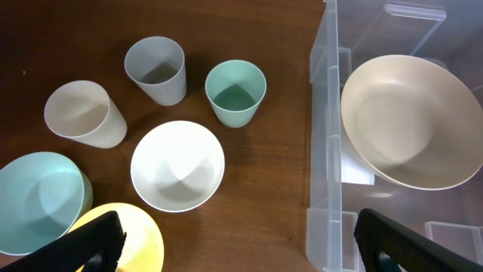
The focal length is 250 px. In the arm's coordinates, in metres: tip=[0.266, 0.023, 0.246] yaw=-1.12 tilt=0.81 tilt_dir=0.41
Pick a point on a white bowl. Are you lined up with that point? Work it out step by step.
White bowl: pixel (178, 157)
Where the gripper would land if it went straight down: (234, 225)
Offset right in the picture ≈ -0.083 m
Offset up in the picture ≈ 0.094 m
Picture right, in the arm's axes = (cos(yaw), sin(yaw)) = (cos(-1.12), sin(-1.12)) = (0.436, -0.900)
Picture up, in the arm's axes = (-sin(yaw), cos(yaw)) = (0.900, 0.436)
Move = offset right × picture right + offset up × picture up = -0.083 × (0.436, -0.900) + 0.094 × (0.900, 0.436) = (0.048, 0.116) m
Target = tip + move = (0.266, 0.023) + (0.048, 0.116) = (0.314, 0.139) m
Length of the move = √(0.048² + 0.116²) = 0.126 m
Lined up (within 0.02 m)? 0.126 ≥ 0.02, so no
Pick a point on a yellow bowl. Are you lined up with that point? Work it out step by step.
Yellow bowl: pixel (141, 258)
Where the gripper would land if it went straight down: (234, 225)
Offset right in the picture ≈ -0.120 m
Offset up in the picture ≈ -0.042 m
Picture right, in the arm's axes = (cos(yaw), sin(yaw)) = (cos(-1.12), sin(-1.12)) = (0.436, -0.900)
Picture up, in the arm's axes = (-sin(yaw), cos(yaw)) = (0.900, 0.436)
Move = offset right × picture right + offset up × picture up = -0.120 × (0.436, -0.900) + (-0.042) × (0.900, 0.436) = (-0.090, 0.090) m
Target = tip + move = (0.266, 0.023) + (-0.090, 0.090) = (0.176, 0.113) m
Length of the move = √((-0.090)² + 0.090²) = 0.127 m
Lined up (within 0.02 m)? 0.127 ≥ 0.02, so no
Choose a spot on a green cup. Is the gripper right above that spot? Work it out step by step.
Green cup: pixel (235, 85)
Where the gripper would land if it went straight down: (234, 225)
Offset right in the picture ≈ -0.001 m
Offset up in the picture ≈ 0.200 m
Picture right, in the arm's axes = (cos(yaw), sin(yaw)) = (cos(-1.12), sin(-1.12)) = (0.436, -0.900)
Picture up, in the arm's axes = (-sin(yaw), cos(yaw)) = (0.900, 0.436)
Move = offset right × picture right + offset up × picture up = -0.001 × (0.436, -0.900) + 0.200 × (0.900, 0.436) = (0.180, 0.088) m
Target = tip + move = (0.266, 0.023) + (0.180, 0.088) = (0.446, 0.111) m
Length of the move = √(0.180² + 0.088²) = 0.200 m
Lined up (within 0.02 m)? 0.200 ≥ 0.02, so no
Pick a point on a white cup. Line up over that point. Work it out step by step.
White cup: pixel (155, 56)
Where the gripper would land if it went straight down: (234, 225)
Offset right in the picture ≈ -0.120 m
Offset up in the picture ≈ 0.232 m
Picture right, in the arm's axes = (cos(yaw), sin(yaw)) = (cos(-1.12), sin(-1.12)) = (0.436, -0.900)
Picture up, in the arm's axes = (-sin(yaw), cos(yaw)) = (0.900, 0.436)
Move = offset right × picture right + offset up × picture up = -0.120 × (0.436, -0.900) + 0.232 × (0.900, 0.436) = (0.156, 0.209) m
Target = tip + move = (0.266, 0.023) + (0.156, 0.209) = (0.422, 0.232) m
Length of the move = √(0.156² + 0.209²) = 0.261 m
Lined up before moving (within 0.02 m)? 0.261 ≥ 0.02, so no
